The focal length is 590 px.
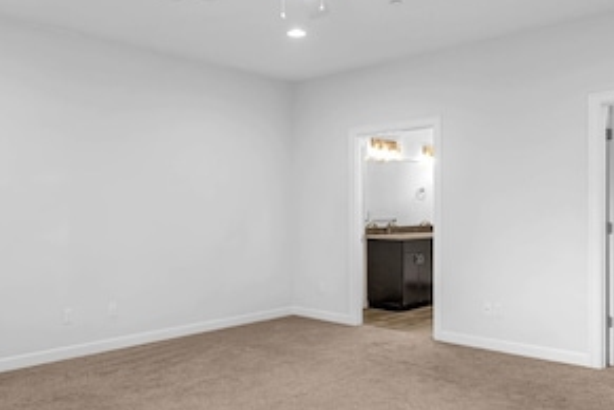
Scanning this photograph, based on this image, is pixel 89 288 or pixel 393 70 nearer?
pixel 89 288

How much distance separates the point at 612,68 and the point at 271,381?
11.5ft

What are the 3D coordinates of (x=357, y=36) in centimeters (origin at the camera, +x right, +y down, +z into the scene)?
(43, -145, 523)

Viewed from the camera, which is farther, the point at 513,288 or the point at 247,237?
the point at 247,237

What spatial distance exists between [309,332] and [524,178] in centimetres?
251

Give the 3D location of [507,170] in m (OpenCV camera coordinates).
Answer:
(1.72, -0.29, 5.21)

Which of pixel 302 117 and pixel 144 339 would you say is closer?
pixel 144 339

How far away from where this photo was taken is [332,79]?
6.63 m

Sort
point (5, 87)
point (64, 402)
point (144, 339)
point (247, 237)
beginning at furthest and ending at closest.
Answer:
1. point (247, 237)
2. point (144, 339)
3. point (5, 87)
4. point (64, 402)

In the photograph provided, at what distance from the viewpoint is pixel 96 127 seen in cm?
513

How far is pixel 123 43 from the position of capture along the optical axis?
5331mm

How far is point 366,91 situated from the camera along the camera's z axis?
20.6 ft

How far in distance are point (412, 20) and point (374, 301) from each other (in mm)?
3859

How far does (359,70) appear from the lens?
6355mm

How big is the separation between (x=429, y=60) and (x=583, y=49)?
1413 mm

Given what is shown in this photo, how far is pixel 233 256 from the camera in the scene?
6.29 meters

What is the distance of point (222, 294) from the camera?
243 inches

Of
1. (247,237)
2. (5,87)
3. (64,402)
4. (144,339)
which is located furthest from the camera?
(247,237)

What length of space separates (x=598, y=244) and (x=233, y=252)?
3451 mm

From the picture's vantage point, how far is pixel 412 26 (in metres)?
4.95

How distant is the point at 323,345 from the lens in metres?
5.41

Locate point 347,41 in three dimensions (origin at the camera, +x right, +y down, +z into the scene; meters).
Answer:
(0.35, -1.45, 5.35)

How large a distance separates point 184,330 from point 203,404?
2.08 meters
